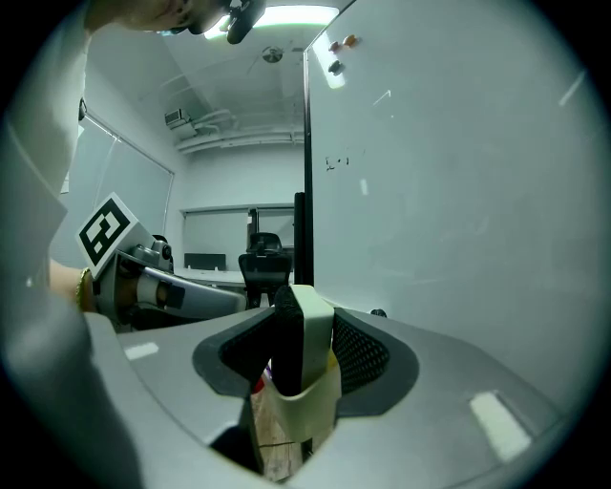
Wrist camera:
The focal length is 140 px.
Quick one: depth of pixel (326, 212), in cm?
Around 19.4 cm.
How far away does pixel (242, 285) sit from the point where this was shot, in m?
Around 1.419 m.
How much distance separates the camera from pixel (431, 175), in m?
Around 0.084 m.
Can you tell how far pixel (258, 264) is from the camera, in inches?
Around 51.8 in.
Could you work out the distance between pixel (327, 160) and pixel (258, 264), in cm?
Around 127.0 cm.
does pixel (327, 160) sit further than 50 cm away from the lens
No.
